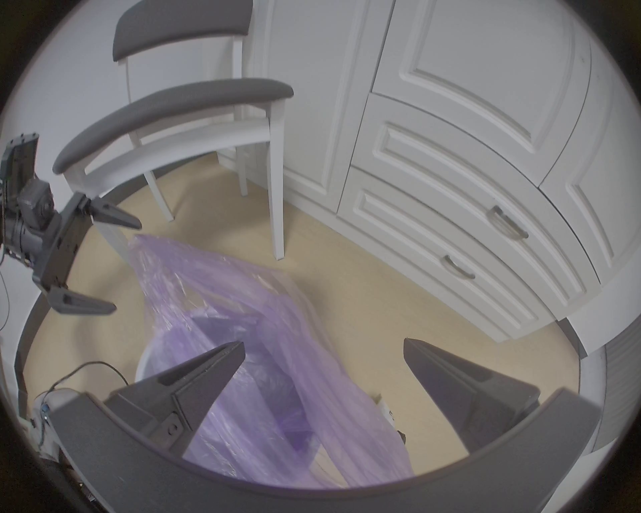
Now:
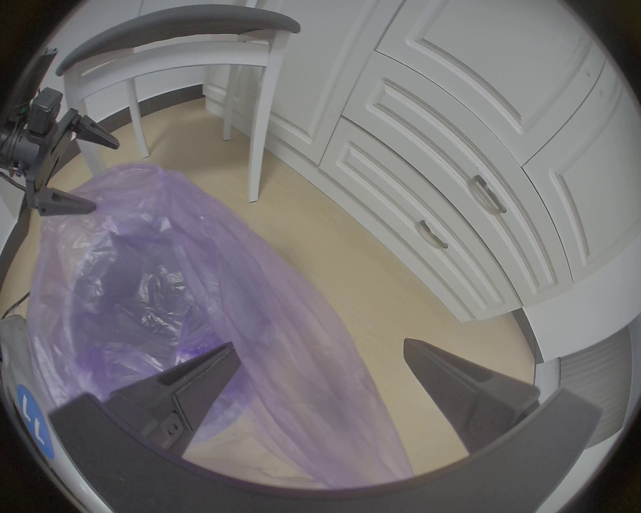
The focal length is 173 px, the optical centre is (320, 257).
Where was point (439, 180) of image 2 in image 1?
[458, 216]
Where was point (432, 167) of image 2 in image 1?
[449, 204]
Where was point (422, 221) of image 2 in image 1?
[446, 256]
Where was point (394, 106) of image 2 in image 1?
[402, 149]
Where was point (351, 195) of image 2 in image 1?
[372, 238]
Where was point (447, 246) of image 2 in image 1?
[474, 277]
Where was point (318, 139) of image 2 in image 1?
[332, 188]
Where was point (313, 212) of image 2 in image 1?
[338, 259]
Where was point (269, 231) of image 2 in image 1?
[299, 287]
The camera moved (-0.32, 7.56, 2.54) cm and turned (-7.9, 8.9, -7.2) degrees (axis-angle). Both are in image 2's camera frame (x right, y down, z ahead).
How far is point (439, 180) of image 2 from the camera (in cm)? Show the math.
In image 1: (458, 216)
Lens distortion: too large to triangulate
Depth by eye ≈ 33.5 cm
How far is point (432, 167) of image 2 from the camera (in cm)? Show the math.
In image 1: (449, 204)
Lens distortion: too large to triangulate
Depth by eye ≈ 32.8 cm
